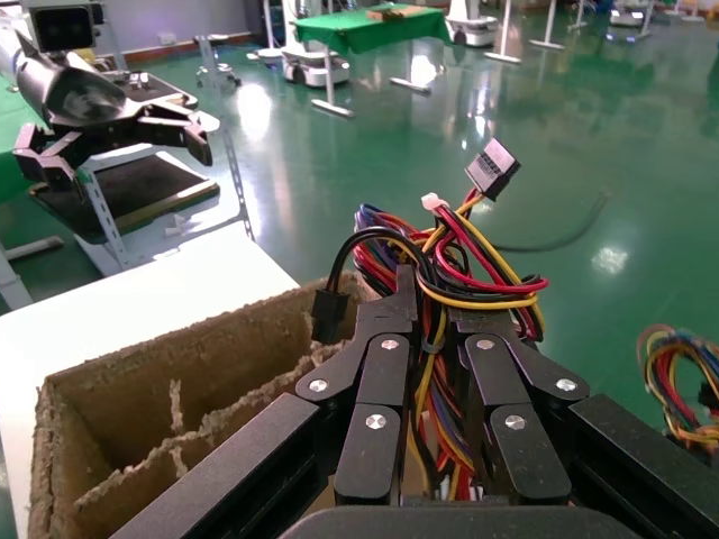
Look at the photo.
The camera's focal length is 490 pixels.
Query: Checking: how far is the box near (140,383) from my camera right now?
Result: Close to 0.62 m.
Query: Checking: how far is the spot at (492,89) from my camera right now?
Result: Close to 4.92 m.
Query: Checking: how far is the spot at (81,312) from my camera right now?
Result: Close to 1.12 m.
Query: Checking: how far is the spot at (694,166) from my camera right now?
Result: Close to 3.33 m.
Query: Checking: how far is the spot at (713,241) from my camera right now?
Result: Close to 2.57 m.
